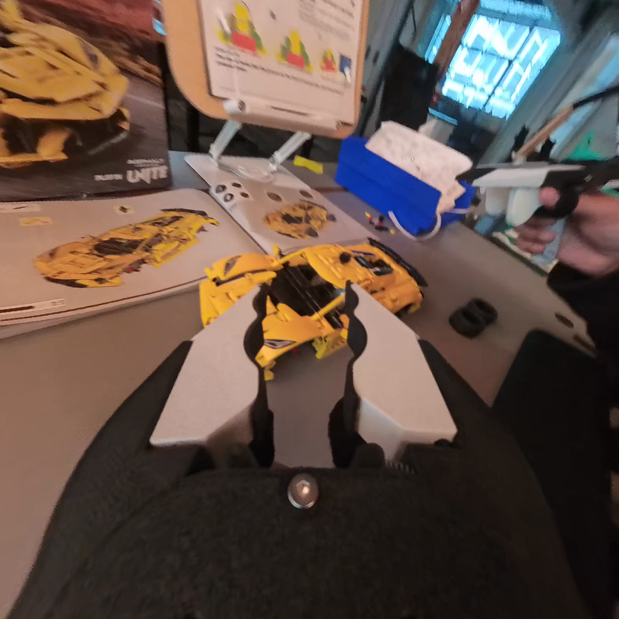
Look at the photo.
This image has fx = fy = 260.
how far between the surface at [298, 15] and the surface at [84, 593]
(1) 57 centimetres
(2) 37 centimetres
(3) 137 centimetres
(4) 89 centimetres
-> (1) 57 centimetres
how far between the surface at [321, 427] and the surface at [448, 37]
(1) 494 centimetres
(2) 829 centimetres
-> (1) 494 centimetres
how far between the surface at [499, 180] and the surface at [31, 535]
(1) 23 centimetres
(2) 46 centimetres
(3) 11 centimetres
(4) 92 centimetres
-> (2) 46 centimetres
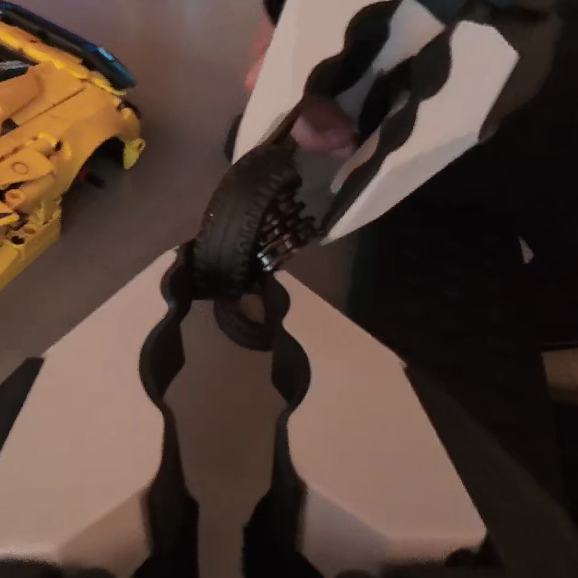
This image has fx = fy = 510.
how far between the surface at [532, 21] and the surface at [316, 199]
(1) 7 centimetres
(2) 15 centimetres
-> (2) 15 centimetres
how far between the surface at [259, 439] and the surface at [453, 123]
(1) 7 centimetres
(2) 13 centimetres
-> (2) 13 centimetres
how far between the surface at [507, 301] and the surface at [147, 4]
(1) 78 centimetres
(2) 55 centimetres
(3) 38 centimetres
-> (3) 38 centimetres
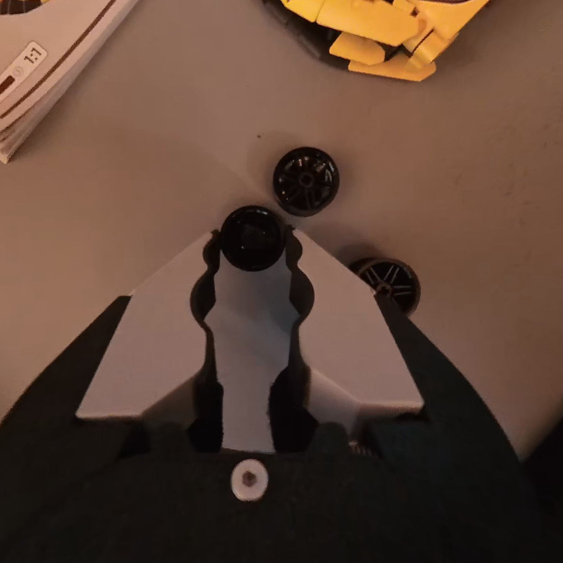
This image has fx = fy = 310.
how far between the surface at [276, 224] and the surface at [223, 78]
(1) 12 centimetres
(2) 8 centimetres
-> (2) 8 centimetres
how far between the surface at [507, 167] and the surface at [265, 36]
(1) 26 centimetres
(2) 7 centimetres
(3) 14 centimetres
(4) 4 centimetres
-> (3) 14 centimetres
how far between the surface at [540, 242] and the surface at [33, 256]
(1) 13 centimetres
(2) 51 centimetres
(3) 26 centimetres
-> (3) 26 centimetres
